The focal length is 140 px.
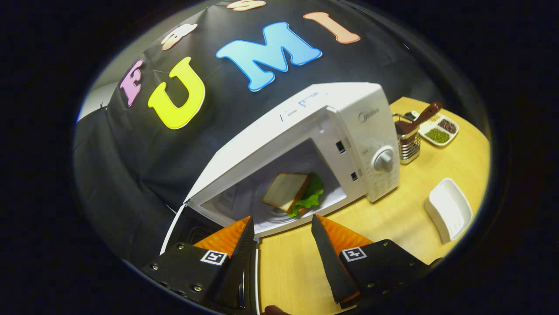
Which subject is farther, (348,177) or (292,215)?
(292,215)

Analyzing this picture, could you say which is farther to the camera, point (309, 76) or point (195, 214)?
point (309, 76)

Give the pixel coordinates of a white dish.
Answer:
[450,210]

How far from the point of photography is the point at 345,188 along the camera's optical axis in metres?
0.244

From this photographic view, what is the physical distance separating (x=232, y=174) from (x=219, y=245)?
0.435 feet

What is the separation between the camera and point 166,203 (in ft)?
1.810

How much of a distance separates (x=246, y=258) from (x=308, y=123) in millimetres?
172

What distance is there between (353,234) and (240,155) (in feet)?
0.629

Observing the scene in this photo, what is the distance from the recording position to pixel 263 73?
0.400m

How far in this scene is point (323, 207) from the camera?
28.7cm

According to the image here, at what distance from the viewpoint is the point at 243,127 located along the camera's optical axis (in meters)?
0.491

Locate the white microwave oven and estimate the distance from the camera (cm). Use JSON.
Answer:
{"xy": [362, 127], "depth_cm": 13.9}

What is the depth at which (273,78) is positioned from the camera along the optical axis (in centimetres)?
41.1

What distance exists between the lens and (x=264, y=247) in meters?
0.329

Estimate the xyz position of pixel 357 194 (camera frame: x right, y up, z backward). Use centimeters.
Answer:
(16.4, -8.3, -25.7)

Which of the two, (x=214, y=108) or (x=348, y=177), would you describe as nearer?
(x=348, y=177)

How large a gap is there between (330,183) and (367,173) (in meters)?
0.146

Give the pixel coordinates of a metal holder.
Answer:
(408, 139)

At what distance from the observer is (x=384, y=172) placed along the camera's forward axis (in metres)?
0.178

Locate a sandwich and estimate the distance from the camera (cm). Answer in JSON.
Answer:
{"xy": [291, 192], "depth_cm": 32.0}

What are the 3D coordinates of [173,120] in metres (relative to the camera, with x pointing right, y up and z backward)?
(-0.445, 0.189, -0.432)
